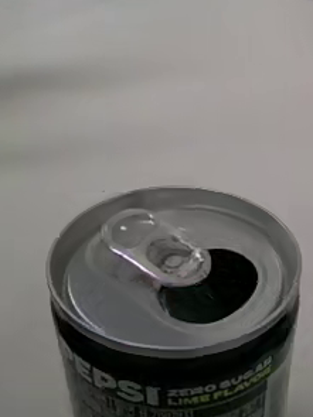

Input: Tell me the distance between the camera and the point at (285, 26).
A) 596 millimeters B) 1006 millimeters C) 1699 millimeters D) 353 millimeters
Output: A
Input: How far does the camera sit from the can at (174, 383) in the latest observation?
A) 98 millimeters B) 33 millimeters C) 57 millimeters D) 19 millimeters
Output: A
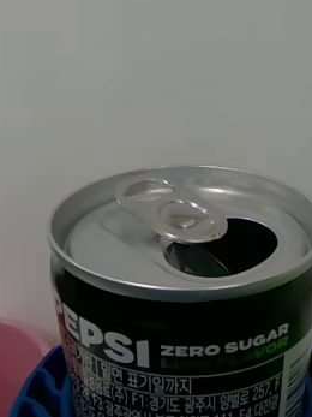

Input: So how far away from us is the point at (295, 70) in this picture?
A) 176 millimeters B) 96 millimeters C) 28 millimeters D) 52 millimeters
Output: A
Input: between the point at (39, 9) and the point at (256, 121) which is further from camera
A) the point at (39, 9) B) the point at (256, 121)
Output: A
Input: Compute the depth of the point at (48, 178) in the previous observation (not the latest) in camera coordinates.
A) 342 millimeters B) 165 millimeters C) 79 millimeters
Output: A
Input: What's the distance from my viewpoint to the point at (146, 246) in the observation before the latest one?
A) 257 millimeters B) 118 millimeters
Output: B
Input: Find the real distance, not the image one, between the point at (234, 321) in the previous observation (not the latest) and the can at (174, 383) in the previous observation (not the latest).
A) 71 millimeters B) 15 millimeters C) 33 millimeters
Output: B
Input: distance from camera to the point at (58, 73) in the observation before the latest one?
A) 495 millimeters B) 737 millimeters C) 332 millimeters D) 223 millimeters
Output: A
